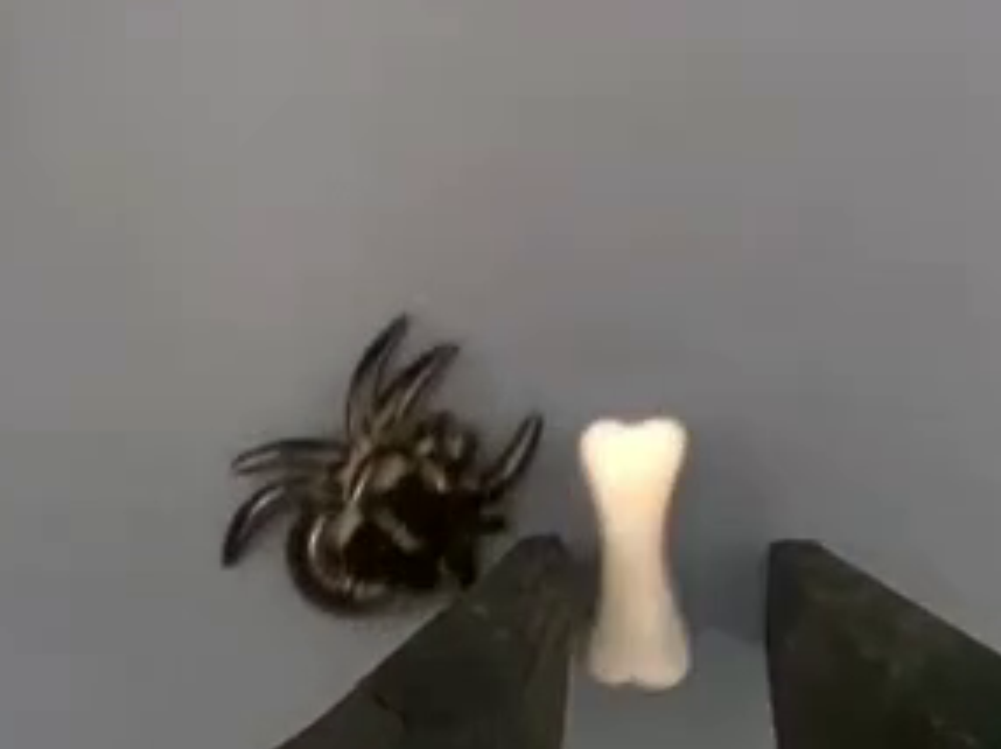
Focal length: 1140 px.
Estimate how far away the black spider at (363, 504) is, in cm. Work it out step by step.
Actual span ~ 2.7 cm
Edge pixels: (315, 602), (444, 345)
Span in the image = sqrt((444 - 315)**2 + (602 - 345)**2) = 288 px
Distance = focal length * actual span / span in the image = 1140 * 2.7 / 288 = 10.7 cm
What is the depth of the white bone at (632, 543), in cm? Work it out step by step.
Actual span ~ 2.5 cm
Edge pixels: (631, 425), (635, 684)
Span in the image = sqrt((635 - 631)**2 + (684 - 425)**2) = 259 px
Distance = focal length * actual span / span in the image = 1140 * 2.5 / 259 = 11.0 cm
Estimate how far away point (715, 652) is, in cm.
11.0
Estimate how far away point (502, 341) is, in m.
0.109
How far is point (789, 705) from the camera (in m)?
0.095
